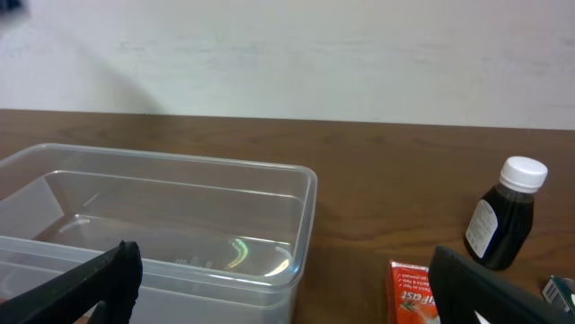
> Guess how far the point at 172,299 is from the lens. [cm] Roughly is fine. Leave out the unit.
21
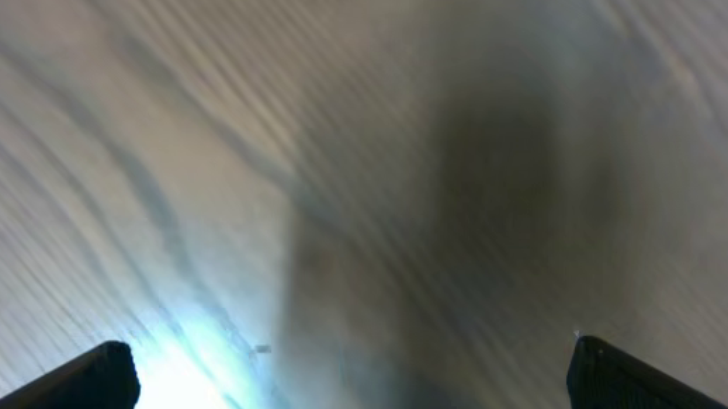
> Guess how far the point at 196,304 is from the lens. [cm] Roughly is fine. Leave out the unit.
20
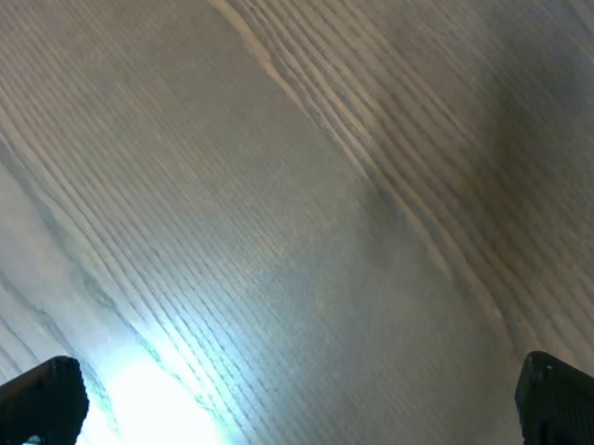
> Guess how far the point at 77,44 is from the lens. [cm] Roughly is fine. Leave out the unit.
33
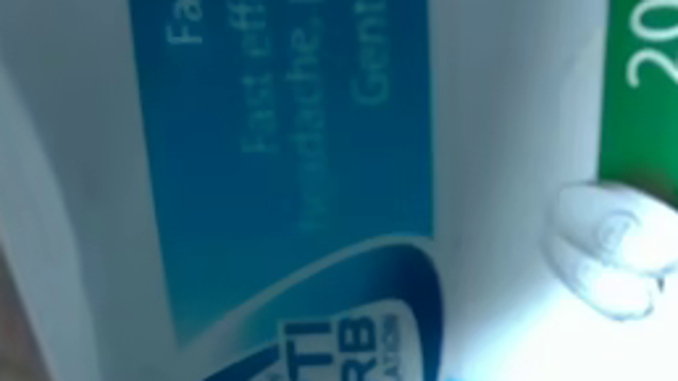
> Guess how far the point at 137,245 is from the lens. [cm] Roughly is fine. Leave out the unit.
7
